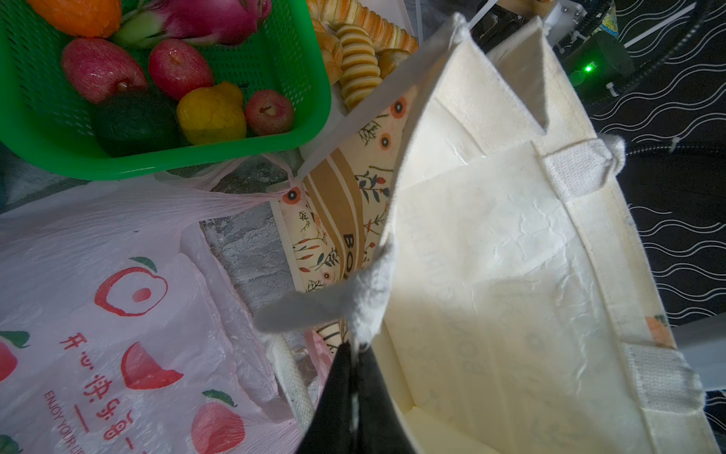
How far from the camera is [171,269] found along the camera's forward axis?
0.28m

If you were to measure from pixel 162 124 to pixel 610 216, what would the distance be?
1.286 feet

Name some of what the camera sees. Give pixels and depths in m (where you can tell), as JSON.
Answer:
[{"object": "pink plastic bag", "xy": [98, 275], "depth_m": 0.257}, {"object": "white handle", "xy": [369, 303]}, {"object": "dragon fruit", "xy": [204, 19], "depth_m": 0.274}, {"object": "brown flower-printed bag", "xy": [334, 204]}]

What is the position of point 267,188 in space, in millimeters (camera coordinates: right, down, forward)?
(-119, -30, 337)

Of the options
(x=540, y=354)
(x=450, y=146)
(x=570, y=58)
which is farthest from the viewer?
(x=570, y=58)

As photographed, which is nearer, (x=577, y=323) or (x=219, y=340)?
(x=577, y=323)

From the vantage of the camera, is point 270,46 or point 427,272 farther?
point 270,46

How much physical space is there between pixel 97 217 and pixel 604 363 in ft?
1.60

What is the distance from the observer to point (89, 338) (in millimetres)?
248

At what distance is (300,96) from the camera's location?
1.029 feet

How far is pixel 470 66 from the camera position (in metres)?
0.10

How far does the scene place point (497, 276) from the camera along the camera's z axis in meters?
0.24

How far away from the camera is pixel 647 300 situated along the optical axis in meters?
0.19

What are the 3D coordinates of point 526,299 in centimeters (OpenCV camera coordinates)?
(16.0, 7.6, 23.9)

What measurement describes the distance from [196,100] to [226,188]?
0.10 meters

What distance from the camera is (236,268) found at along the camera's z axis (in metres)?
0.31

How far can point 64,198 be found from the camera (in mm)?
250

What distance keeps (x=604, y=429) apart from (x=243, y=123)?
44.1cm
